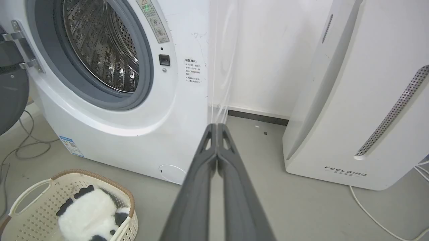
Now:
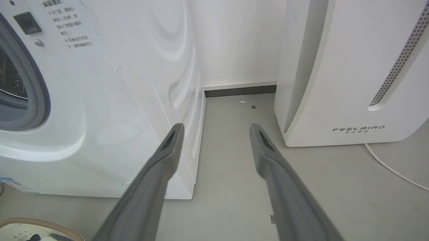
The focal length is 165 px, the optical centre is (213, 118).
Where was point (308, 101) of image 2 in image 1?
[309, 140]
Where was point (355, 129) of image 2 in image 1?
[342, 171]
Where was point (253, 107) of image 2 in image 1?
[265, 133]
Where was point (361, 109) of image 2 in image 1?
[348, 156]
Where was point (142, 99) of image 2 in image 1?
[208, 114]
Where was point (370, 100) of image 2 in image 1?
[356, 151]
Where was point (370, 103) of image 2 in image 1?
[356, 154]
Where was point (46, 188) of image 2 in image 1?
[94, 154]
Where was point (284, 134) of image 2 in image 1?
[286, 161]
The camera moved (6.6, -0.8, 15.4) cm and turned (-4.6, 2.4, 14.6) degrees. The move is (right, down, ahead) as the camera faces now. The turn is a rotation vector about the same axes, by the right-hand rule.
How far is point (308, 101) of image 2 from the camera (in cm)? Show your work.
Match in image 1: (309, 140)
Lens distortion: small
Without the rotation = (309, 140) rotated by (4.6, -2.4, -14.6) degrees = (301, 103)
Shift in x = 301 - 308 = -7 px, too small to triangulate
Depth ≈ 40.3 cm
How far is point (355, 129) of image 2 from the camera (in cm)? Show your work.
Match in image 1: (342, 171)
Lens distortion: small
Without the rotation = (342, 171) rotated by (4.6, -2.4, -14.6) degrees = (337, 124)
Shift in x = 337 - 355 = -18 px
Pixels from centre = 337 - 213 = 124 px
Depth = (focal length * move right - pixels from centre * move ahead) / shift = (165 * 6.6 - 124 * 15.4) / (-18) = (1089 - 1909.6) / (-18) = -820.6 / (-18) = 45.6 cm
